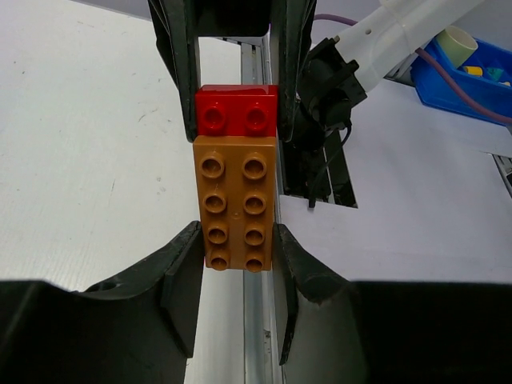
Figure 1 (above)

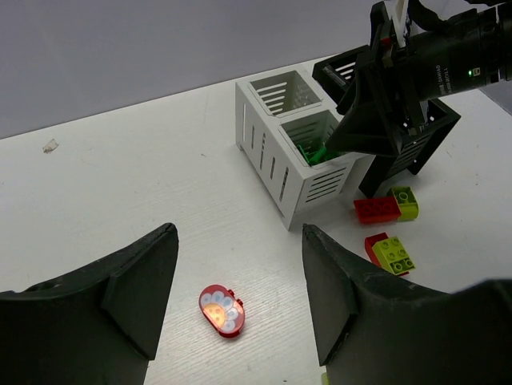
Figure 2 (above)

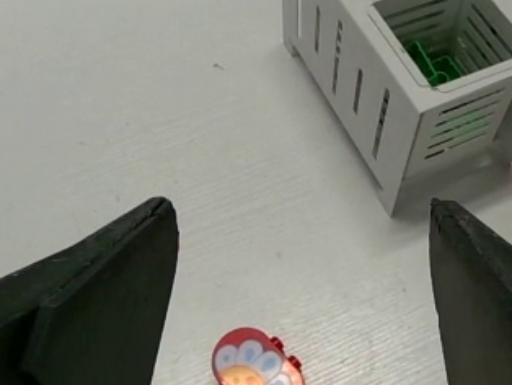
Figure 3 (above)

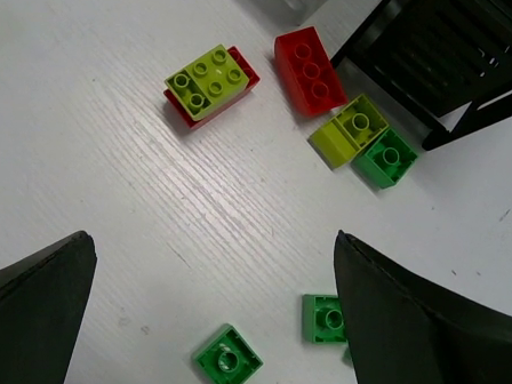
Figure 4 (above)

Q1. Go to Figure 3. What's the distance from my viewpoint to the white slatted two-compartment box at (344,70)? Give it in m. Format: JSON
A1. {"answer_m": 0.438}

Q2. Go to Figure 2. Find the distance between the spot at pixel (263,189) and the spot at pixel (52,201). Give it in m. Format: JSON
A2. {"answer_m": 0.328}

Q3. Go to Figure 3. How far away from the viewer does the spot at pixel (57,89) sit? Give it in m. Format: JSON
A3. {"answer_m": 0.538}

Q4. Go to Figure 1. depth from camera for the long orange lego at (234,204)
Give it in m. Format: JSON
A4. {"answer_m": 0.135}

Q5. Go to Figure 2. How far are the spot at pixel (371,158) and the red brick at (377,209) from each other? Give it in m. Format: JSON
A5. {"answer_m": 0.106}

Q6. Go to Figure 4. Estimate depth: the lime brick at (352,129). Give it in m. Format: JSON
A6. {"answer_m": 0.334}

